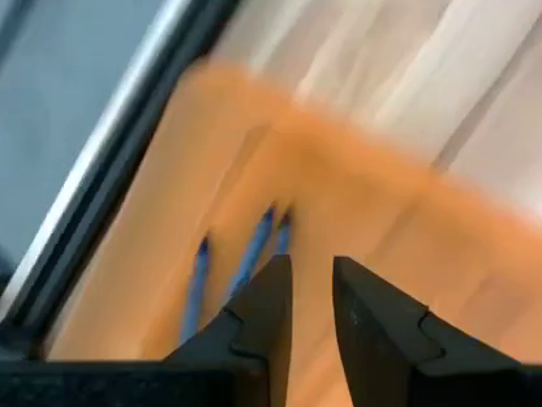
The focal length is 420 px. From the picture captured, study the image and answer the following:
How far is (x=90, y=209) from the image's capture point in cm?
25.0

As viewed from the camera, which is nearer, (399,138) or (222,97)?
(399,138)

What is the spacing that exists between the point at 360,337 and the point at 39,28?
152.7 cm

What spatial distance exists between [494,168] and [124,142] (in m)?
0.20

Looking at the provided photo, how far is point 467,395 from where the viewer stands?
0.153ft

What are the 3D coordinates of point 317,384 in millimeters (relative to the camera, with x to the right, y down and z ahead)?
(24, 95, 223)

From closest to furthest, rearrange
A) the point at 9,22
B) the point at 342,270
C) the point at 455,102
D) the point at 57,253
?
the point at 342,270
the point at 455,102
the point at 57,253
the point at 9,22

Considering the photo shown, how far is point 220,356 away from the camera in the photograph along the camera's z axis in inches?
2.32

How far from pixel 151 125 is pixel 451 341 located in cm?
20.9

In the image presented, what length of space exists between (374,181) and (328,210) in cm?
2.8

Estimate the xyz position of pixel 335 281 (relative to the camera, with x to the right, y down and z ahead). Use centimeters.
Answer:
(1.5, 1.8, 9.9)

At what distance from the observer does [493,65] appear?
20.0cm

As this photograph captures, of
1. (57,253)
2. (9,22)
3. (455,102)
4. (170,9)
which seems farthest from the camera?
(9,22)

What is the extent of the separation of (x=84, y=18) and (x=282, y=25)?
1251 millimetres

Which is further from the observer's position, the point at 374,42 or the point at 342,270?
the point at 374,42

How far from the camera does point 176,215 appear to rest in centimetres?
24.0

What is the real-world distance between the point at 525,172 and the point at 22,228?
4.730 feet

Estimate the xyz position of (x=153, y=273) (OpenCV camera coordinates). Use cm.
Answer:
(-6.6, 3.9, 23.7)

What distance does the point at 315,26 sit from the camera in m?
0.22

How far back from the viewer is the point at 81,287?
10.04 inches

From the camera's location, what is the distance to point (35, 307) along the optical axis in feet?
0.86

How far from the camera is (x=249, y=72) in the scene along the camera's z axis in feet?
0.76

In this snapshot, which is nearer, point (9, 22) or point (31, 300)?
point (31, 300)
